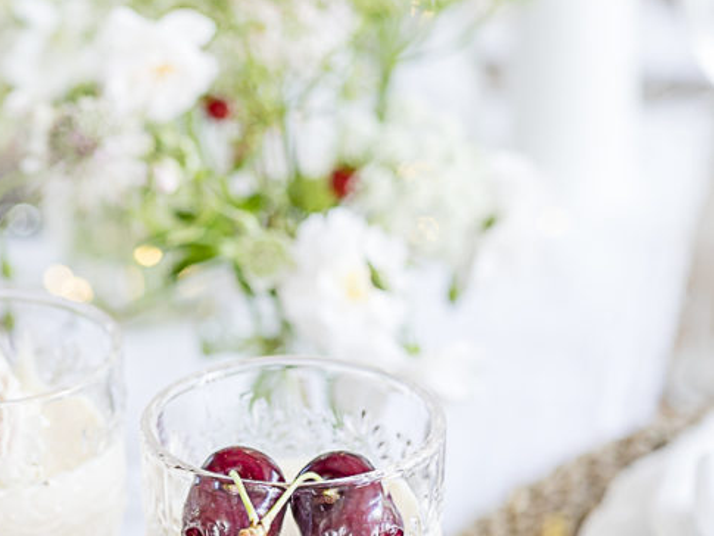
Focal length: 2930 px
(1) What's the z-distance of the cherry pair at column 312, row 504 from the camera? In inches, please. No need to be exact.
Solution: 27in.
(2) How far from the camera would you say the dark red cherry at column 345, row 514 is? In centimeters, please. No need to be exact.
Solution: 70cm.
